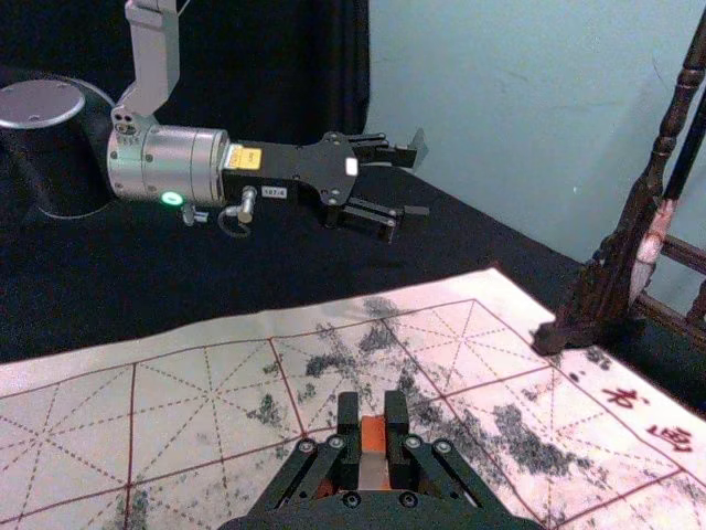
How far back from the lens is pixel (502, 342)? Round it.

Roughly 35 cm.

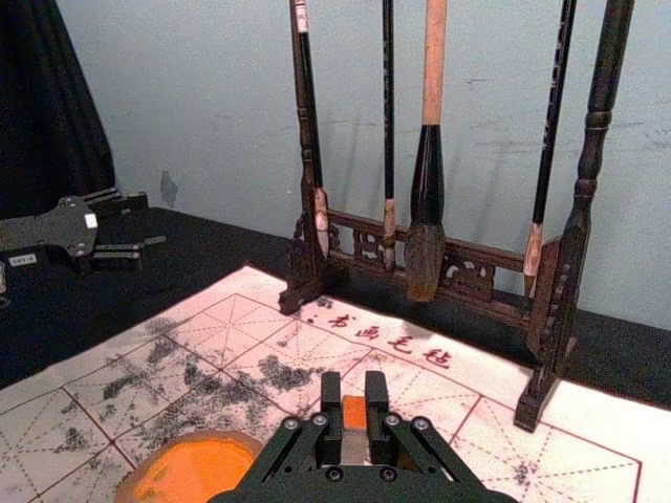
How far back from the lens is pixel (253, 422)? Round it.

Roughly 31 cm.

